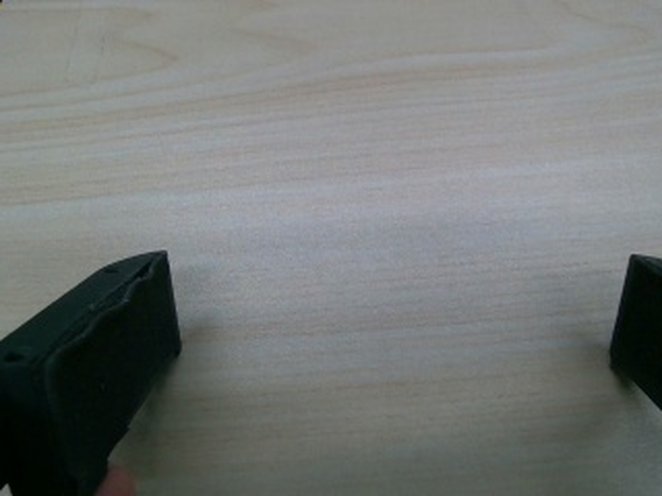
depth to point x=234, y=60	5.4 in
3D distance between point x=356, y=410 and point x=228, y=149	2.9 in
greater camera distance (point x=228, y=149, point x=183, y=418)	Point x=228, y=149
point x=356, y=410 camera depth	3.6 in
